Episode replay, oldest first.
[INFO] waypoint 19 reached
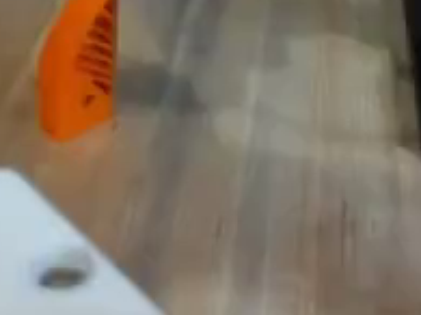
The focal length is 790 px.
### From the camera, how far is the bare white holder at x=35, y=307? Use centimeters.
11 cm

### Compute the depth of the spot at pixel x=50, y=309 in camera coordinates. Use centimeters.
11 cm

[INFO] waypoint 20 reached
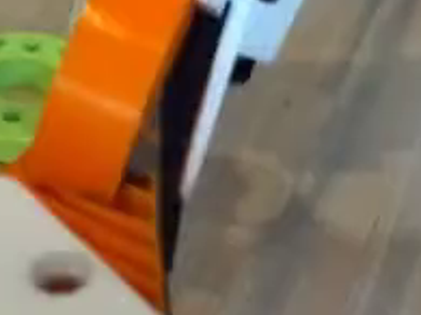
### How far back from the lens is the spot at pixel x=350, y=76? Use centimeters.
48 cm

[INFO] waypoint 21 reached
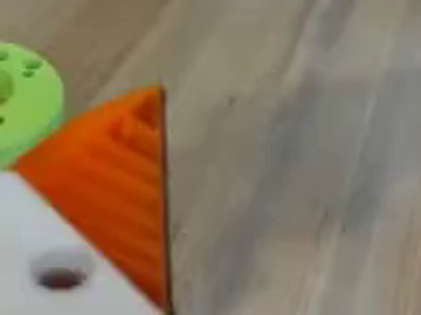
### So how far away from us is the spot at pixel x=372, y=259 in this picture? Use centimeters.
38 cm

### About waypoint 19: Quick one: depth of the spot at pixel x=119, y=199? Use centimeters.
40 cm

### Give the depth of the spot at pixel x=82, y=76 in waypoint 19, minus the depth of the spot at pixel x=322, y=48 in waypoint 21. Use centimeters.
-9 cm

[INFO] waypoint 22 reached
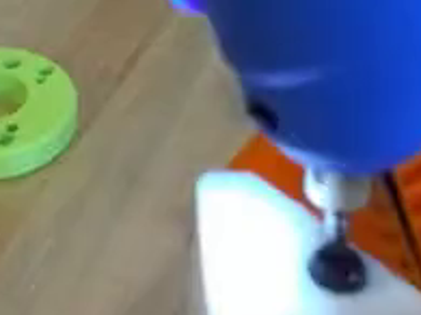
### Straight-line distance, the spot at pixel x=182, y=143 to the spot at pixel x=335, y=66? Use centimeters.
33 cm

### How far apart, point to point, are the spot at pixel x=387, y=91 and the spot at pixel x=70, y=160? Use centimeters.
32 cm

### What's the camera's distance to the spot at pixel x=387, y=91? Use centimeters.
9 cm

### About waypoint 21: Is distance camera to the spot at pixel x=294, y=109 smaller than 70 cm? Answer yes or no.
yes

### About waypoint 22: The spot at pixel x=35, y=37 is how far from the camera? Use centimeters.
47 cm

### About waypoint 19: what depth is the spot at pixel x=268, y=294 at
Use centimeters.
37 cm

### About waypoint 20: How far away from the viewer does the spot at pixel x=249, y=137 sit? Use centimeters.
43 cm

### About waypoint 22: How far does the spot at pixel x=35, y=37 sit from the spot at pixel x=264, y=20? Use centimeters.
40 cm

